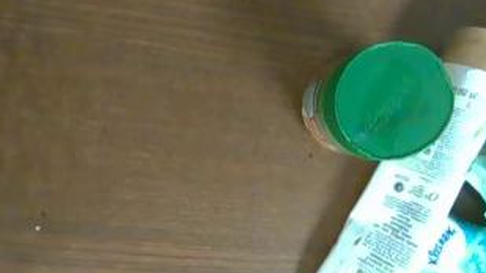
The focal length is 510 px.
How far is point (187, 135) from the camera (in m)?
0.365
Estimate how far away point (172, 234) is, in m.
0.373
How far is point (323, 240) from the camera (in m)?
0.371
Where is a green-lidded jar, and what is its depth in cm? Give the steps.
Pixel: (376, 109)
Opposite edges: (352, 59), (411, 154)
Apparent span = √((411 − 352)² + (154 − 59)²) = 112 px
Physical span ≈ 6.1 cm
Distance = focal length × physical span ÷ apparent span = 510 × 6.1 ÷ 112 = 27.8 cm
